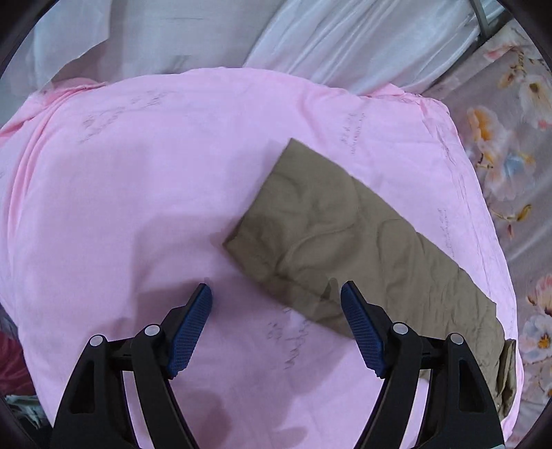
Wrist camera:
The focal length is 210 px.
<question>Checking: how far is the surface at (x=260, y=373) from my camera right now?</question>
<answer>13.2 centimeters.</answer>
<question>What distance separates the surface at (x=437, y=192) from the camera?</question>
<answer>30.4 centimeters.</answer>
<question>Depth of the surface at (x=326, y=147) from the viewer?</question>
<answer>26.1 centimeters.</answer>
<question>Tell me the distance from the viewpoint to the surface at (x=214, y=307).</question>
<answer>14.2 centimeters.</answer>
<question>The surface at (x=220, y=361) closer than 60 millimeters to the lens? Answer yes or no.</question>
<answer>No.</answer>
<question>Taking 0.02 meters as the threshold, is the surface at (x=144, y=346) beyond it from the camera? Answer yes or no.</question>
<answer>Yes.</answer>
